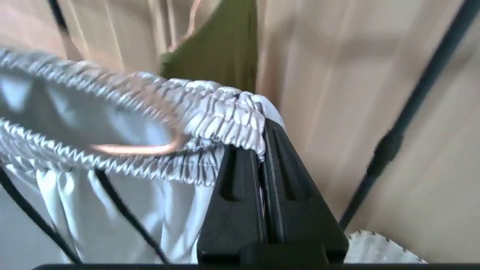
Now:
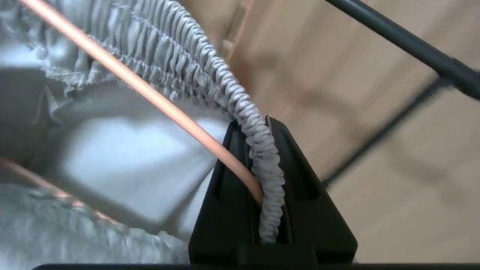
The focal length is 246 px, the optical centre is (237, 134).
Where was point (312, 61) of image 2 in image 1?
[334, 5]
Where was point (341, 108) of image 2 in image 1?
[392, 45]
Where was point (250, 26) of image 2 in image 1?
out of view
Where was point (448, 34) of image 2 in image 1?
out of view
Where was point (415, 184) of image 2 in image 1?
out of view
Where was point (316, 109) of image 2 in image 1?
[362, 59]
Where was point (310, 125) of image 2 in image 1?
[362, 80]
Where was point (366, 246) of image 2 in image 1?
out of view
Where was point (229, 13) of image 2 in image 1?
out of view
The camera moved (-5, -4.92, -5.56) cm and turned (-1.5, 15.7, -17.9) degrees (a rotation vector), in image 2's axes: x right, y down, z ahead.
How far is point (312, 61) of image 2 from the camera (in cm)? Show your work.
Same point in image 1: (334, 5)
Lens distortion: small
With the camera's turn undone = (334, 5) rotated by (1.5, -15.7, 17.9) degrees = (296, 32)
Shift in y = 32 - 61 = -29 px
Pixels from centre = 32 - 134 = -102 px
Depth = (focal length * move down - pixels from centre * move ahead) / shift = (246 * (-4.92) - (-102) * (-5.56)) / (-29) = (-1210.32 - 567.12) / (-29) = -1777.44 / (-29) = 61.3 cm
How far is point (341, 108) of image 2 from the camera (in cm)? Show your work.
Same point in image 1: (392, 45)
Lens distortion: small
With the camera's turn undone = (392, 45) rotated by (1.5, -15.7, 17.9) degrees = (329, 86)
Shift in y = 86 - 108 = -22 px
Pixels from centre = 86 - 134 = -48 px
Depth = (focal length * move down - pixels from centre * move ahead) / shift = (246 * (-4.92) - (-48) * (-5.56)) / (-22) = (-1210.32 - 266.88) / (-22) = -1477.2 / (-22) = 67.1 cm
